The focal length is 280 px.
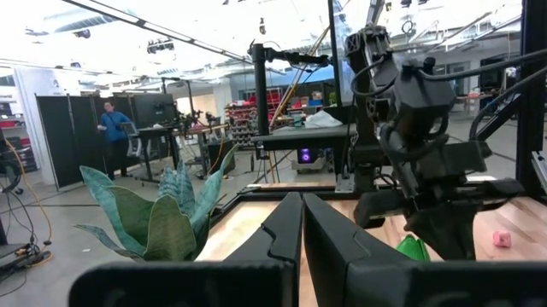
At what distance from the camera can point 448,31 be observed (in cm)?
445.2

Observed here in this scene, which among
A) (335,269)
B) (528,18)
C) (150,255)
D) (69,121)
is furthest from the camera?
(69,121)

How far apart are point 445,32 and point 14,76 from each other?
259.57 inches

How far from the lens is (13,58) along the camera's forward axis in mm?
3963

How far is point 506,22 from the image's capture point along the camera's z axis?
4253 mm

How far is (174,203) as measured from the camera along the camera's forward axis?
0.811 ft

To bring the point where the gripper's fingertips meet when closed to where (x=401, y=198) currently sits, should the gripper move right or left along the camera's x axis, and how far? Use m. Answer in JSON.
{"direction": "right", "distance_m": 0.137}

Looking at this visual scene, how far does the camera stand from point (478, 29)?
4366mm

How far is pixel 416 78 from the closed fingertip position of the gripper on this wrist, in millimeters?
260

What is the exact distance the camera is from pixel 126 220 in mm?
291

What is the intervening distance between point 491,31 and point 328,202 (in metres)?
5.235

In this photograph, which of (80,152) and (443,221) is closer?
(443,221)

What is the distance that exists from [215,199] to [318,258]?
0.845 feet

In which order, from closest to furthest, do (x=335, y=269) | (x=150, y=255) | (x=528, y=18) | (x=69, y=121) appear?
(x=335, y=269) < (x=150, y=255) < (x=528, y=18) < (x=69, y=121)

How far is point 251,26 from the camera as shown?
15.403 ft

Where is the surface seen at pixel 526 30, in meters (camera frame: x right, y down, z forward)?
(0.529, -0.266, 0.578)

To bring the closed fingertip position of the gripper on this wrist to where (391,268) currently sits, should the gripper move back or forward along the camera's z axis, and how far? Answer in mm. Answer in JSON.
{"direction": "back", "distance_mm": 69}

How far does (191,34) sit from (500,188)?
200.21 inches

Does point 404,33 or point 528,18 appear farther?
point 404,33

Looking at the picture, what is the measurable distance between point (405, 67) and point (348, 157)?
501mm

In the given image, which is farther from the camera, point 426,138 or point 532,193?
point 532,193

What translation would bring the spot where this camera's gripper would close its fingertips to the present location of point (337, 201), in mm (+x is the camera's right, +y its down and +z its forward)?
(156, 105, 642)

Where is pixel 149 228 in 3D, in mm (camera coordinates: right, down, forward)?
(-119, 69, 260)

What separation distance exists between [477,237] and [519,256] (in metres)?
0.068

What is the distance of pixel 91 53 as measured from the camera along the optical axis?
458.3 centimetres

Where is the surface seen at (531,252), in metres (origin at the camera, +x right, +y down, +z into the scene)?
(0.404, 0.153, 0.434)

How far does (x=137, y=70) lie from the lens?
5.022 m
